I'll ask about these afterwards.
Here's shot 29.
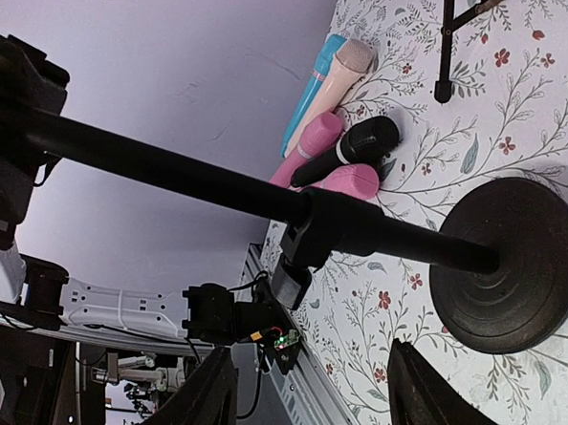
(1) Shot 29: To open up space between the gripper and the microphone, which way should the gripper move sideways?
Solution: left
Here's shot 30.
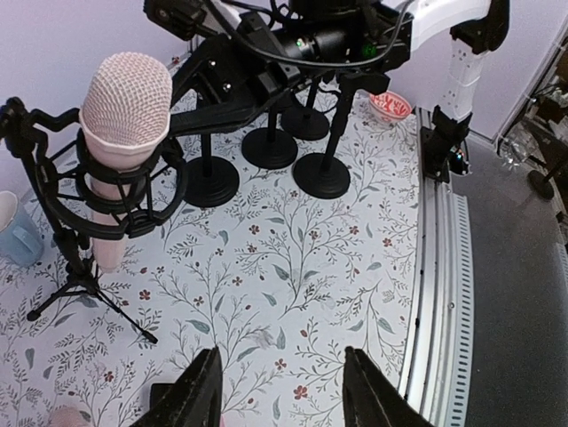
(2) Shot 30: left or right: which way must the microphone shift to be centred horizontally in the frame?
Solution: right
